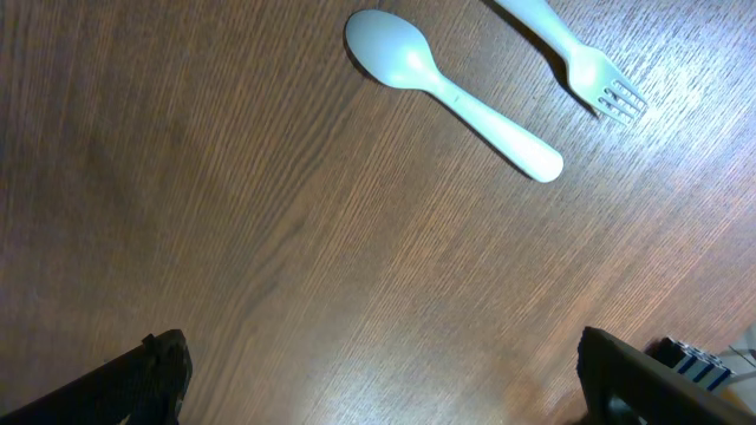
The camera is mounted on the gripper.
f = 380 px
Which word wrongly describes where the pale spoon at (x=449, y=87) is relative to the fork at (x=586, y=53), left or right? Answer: Right.
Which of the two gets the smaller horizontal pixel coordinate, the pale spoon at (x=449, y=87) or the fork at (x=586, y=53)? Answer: The pale spoon.
